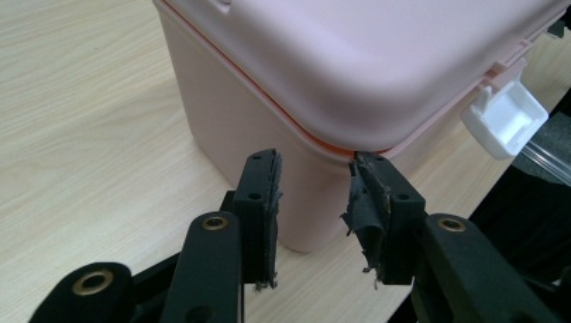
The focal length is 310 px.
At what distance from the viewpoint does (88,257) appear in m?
0.20

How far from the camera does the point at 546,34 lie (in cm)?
41.3

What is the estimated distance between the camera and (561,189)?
349mm

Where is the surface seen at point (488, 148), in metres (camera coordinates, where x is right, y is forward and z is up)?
(0.101, 0.150, 0.006)

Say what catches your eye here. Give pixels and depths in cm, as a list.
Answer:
- latch (505, 119): 15.1 cm
- box (343, 55): 10.1 cm

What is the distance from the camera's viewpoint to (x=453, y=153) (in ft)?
0.92

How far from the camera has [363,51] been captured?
0.09 meters

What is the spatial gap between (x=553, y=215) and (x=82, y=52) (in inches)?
20.37

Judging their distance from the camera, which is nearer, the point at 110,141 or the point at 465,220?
the point at 465,220

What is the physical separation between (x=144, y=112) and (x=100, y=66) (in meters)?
0.08

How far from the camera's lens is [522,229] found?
314mm

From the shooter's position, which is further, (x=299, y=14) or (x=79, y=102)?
(x=79, y=102)

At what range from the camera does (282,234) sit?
0.20 m

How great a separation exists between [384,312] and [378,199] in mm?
152

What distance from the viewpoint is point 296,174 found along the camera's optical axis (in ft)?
0.42

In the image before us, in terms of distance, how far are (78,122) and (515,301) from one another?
30.3 cm

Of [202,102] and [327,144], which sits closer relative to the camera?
[327,144]

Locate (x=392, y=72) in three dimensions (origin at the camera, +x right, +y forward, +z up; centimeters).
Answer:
(3.4, 9.6, 2.8)
